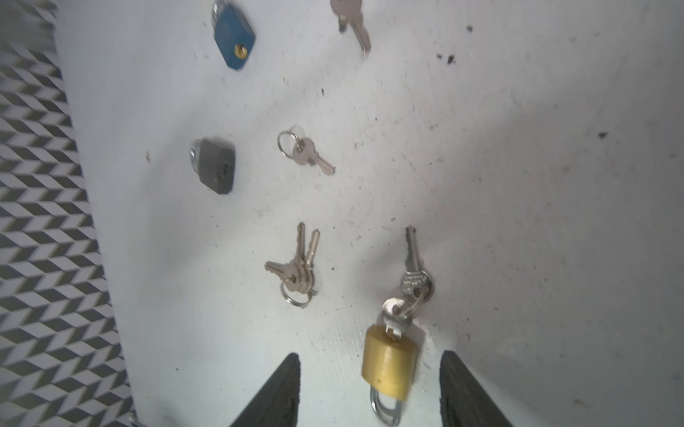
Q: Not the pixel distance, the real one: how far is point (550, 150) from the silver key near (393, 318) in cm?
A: The distance is about 9.0 centimetres.
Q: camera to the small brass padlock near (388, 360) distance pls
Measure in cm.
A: Roughly 10.8 centimetres from the viewpoint.
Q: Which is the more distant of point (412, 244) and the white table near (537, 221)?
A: Point (412, 244), I'd say.
